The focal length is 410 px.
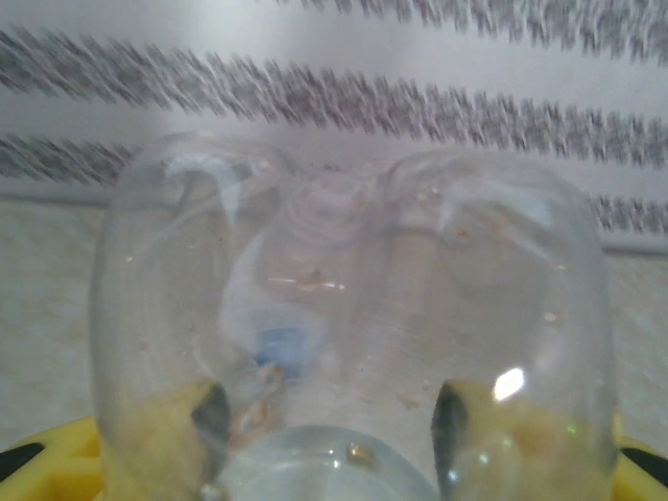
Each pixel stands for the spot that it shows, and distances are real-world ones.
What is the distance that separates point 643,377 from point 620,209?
0.835ft

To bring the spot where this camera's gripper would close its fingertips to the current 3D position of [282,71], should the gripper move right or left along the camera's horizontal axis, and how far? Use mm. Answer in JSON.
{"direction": "left", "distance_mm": 49}

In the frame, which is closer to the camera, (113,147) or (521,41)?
(521,41)

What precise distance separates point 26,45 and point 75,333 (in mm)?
304

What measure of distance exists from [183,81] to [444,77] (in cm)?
28.5

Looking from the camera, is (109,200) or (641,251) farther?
(641,251)

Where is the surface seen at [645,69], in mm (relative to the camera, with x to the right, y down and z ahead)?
(354, -205, 452)

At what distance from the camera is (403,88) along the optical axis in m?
0.459

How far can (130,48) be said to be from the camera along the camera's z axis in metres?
0.409

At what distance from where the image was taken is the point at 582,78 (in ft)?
1.501

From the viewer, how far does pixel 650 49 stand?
43.4 cm

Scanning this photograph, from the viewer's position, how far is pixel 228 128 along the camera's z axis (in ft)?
1.615

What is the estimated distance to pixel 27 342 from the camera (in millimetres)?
450

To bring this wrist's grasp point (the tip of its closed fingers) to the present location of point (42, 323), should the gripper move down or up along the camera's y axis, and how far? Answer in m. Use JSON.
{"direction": "down", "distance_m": 0.045}

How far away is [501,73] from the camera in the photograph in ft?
1.476

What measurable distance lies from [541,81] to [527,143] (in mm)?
88

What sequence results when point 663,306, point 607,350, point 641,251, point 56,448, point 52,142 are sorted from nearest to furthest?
point 56,448 → point 52,142 → point 607,350 → point 663,306 → point 641,251

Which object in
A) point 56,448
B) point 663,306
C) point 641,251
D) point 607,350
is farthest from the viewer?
point 641,251

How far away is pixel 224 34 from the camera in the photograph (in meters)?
0.403

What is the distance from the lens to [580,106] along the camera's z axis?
0.488 m

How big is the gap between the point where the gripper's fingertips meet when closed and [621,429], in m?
0.586

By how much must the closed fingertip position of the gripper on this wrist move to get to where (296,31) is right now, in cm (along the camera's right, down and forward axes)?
(-3.1, -25.5, 31.1)

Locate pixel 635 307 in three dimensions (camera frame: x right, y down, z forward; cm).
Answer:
(48.2, 8.4, 63.5)

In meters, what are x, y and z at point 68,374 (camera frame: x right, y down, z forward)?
(-0.279, 0.130, 0.439)

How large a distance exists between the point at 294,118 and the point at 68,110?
256 mm

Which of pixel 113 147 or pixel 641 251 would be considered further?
pixel 641 251

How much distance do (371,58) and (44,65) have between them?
1.108ft
